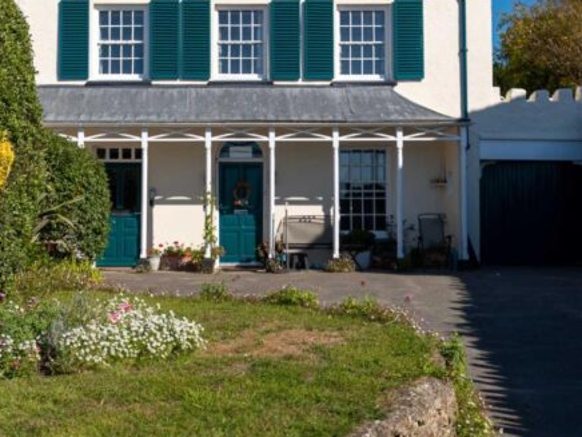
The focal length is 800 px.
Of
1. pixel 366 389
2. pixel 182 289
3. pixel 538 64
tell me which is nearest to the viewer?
pixel 366 389

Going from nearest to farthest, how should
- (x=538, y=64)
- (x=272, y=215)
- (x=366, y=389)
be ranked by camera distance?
(x=366, y=389)
(x=272, y=215)
(x=538, y=64)

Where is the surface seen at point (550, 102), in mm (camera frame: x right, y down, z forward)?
(5433, -2452, 17148)

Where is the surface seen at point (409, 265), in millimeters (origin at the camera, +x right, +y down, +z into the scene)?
(2346, 926, 16230)

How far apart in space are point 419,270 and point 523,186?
317 centimetres

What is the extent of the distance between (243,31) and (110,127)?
378 cm

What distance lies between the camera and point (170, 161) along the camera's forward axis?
16760 millimetres

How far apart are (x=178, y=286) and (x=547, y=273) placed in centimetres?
730

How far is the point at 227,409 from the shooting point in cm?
498

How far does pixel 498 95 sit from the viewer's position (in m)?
17.1

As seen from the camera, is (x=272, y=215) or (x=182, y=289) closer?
(x=182, y=289)

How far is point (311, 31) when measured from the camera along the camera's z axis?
17037mm

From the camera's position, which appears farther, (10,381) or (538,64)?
(538,64)

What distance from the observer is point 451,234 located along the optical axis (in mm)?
17011

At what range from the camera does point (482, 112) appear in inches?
671

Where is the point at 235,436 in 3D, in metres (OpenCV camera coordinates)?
(-0.31, 1.20, 4.44)

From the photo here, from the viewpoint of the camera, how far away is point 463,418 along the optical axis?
19.9 feet

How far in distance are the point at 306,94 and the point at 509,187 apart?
15.5 ft

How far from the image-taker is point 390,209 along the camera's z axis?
17483 mm

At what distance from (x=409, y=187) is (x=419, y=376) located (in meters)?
11.6

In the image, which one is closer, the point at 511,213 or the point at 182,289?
the point at 182,289

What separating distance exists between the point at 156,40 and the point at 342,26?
13.3 ft

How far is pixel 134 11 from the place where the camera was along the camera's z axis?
1703 cm
